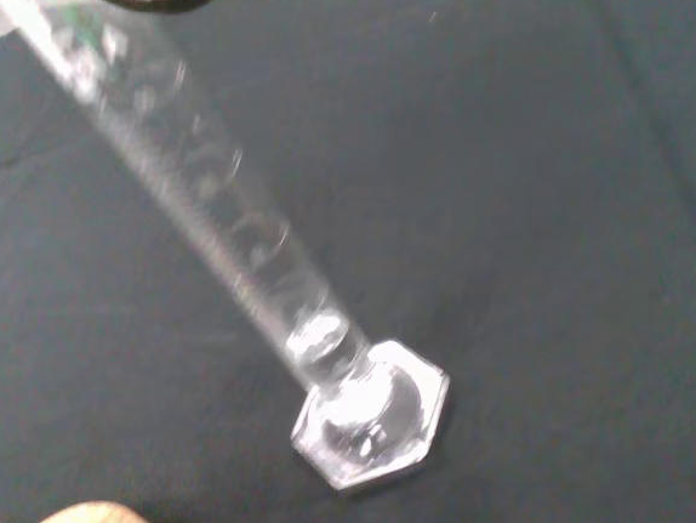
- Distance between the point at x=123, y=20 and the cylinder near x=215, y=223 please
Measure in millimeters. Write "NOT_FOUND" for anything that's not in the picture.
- Roughly 58 mm.
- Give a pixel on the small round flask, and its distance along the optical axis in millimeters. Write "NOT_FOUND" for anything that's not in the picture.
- NOT_FOUND
